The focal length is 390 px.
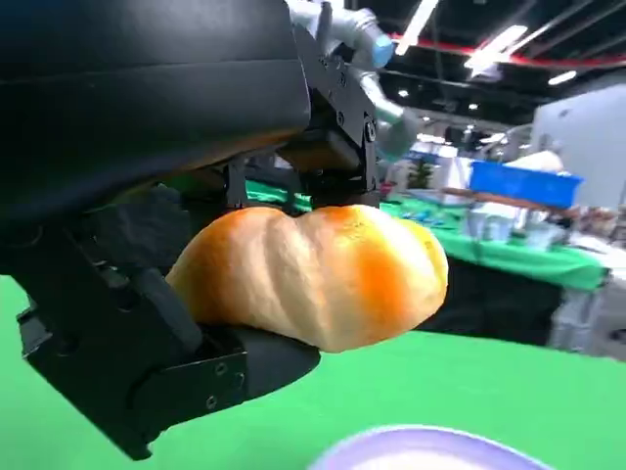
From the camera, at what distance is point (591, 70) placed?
197.71 inches

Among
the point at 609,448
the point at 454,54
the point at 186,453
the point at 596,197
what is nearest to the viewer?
the point at 186,453

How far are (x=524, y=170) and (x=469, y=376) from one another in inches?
24.68

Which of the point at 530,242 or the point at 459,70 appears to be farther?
the point at 459,70

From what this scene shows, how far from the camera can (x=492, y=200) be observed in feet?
2.939

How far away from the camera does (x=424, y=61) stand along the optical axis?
5.271 metres

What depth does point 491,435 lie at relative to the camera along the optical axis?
0.306 metres

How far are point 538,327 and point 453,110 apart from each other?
5140 millimetres

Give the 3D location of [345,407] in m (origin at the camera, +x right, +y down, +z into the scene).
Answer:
(0.022, 0.139, 0.310)

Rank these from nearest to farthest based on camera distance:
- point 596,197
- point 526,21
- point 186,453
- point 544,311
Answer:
point 186,453 → point 544,311 → point 596,197 → point 526,21

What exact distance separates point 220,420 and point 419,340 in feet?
0.902

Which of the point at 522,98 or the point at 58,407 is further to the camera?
the point at 522,98

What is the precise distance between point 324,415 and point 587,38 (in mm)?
6126

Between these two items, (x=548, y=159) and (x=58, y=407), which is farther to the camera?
(x=548, y=159)

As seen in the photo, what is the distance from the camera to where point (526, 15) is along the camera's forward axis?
447.4 cm

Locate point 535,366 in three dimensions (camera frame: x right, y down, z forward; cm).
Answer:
(25.5, 15.4, 44.9)

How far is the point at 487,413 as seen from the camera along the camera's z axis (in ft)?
1.098

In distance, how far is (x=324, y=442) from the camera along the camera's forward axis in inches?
10.53

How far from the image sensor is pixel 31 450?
0.720 feet

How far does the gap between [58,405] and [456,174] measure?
1606 mm

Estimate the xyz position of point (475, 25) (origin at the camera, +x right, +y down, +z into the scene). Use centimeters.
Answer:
(200.1, -268.5, 484.7)

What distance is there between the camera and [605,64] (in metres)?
4.865

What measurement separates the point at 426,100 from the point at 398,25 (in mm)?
1093
